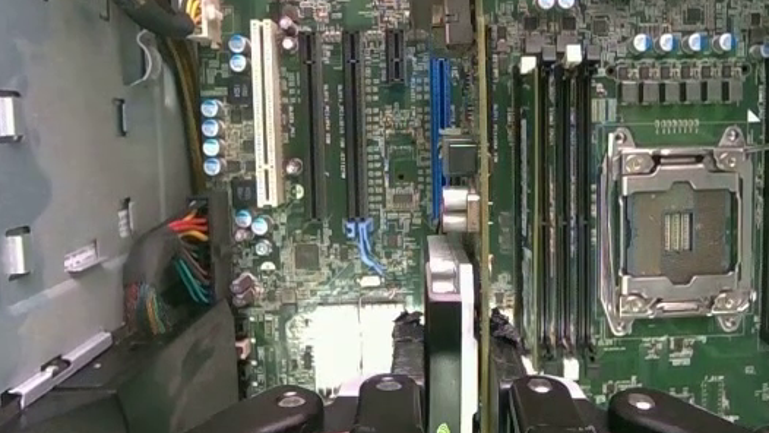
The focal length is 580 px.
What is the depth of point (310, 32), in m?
0.270
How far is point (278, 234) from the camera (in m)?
0.280
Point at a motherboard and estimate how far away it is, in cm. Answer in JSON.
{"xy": [668, 252], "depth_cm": 28.2}
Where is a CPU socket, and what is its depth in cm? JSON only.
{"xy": [676, 204], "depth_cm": 28.1}
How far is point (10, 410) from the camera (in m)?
0.152
